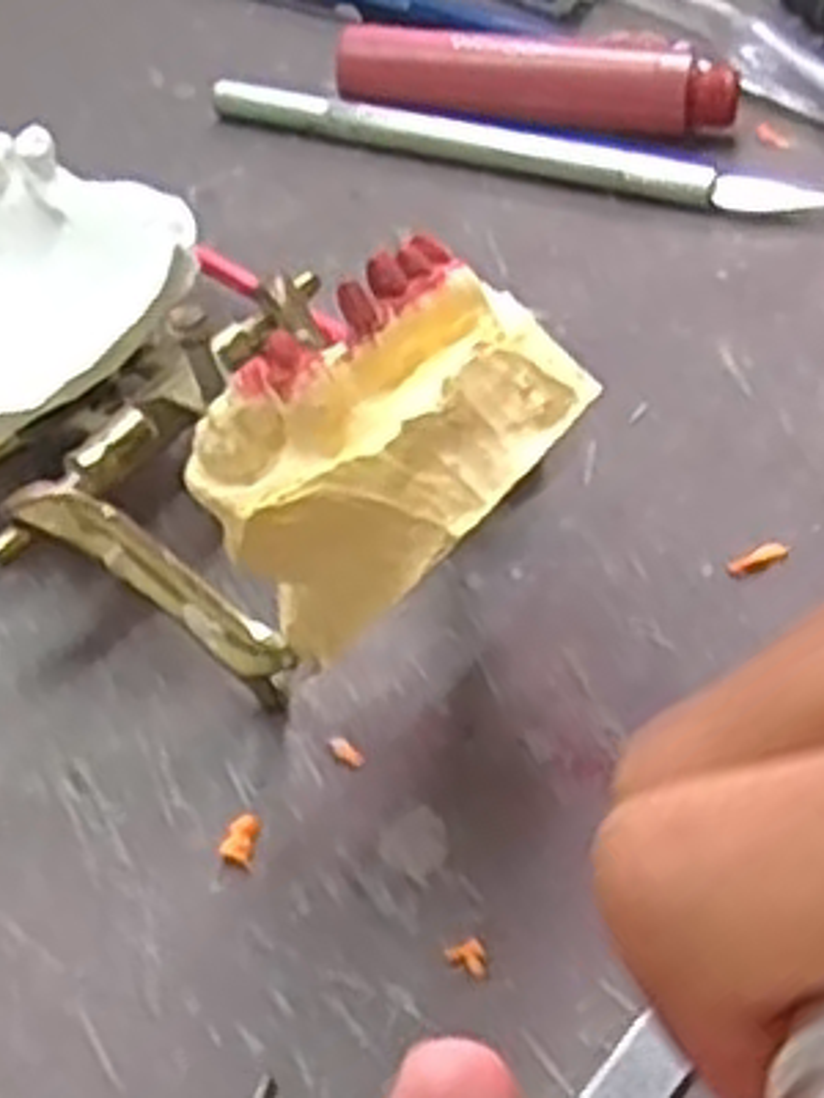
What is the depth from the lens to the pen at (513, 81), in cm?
34.0
